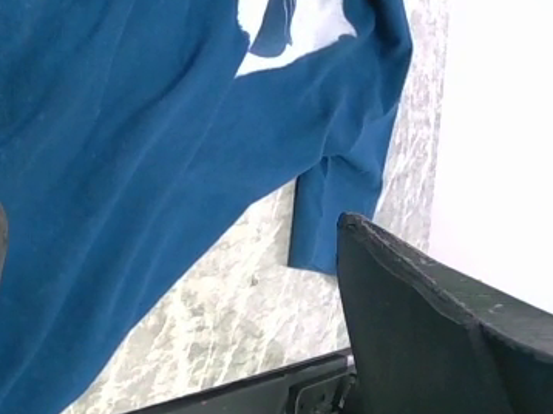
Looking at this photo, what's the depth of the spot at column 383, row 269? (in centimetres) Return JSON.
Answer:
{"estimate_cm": 11.5}
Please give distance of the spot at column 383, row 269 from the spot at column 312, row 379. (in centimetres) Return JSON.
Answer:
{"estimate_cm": 45.4}
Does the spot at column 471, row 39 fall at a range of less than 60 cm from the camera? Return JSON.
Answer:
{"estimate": false}
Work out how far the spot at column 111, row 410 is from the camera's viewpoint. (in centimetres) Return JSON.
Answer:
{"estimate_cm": 34.0}
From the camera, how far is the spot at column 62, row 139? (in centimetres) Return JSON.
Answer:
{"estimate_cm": 27.1}
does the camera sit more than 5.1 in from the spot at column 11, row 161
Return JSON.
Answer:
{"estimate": true}
